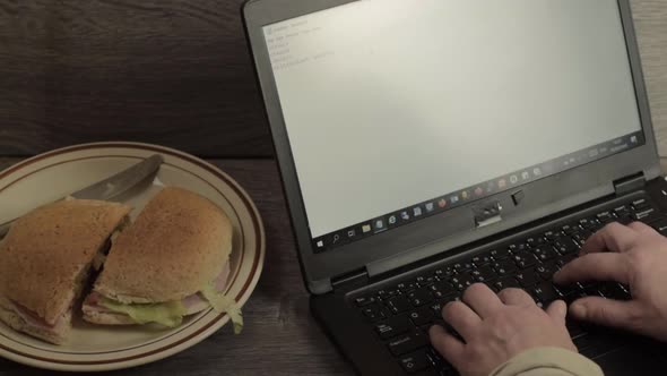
[request] Let me check the distance from the lettuce leaf at (149,312) to the sandwich at (166,265). A rough figure will do.
[reply] roughly 0.04 m
[request] What depth would a depth sensor at the camera report for the lettuce leaf at (149,312)? A rough figure will do.
[reply] roughly 0.79 m
